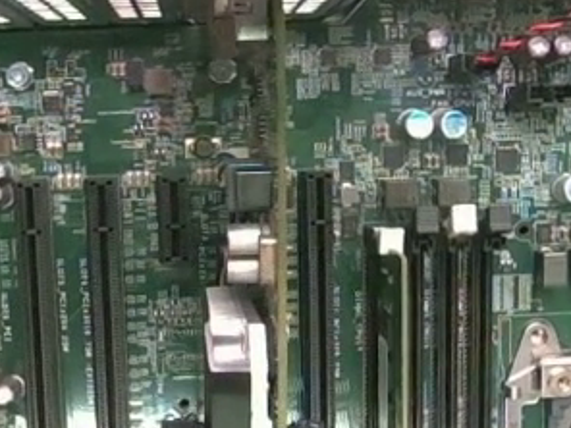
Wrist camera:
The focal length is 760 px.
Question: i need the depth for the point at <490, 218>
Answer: Looks like 21.7 cm.

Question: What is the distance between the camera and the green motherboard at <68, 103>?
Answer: Its depth is about 21.3 cm.

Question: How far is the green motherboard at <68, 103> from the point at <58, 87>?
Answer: Roughly 0.5 cm in a straight line.

